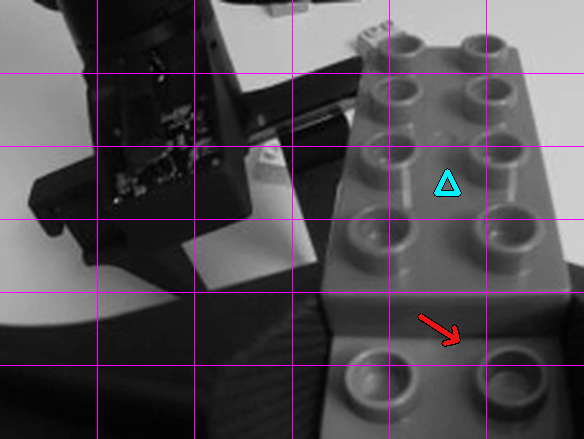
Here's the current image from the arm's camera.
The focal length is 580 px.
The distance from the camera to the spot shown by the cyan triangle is 8 cm.
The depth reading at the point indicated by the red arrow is 7 cm.
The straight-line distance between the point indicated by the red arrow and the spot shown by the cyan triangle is 2 cm.
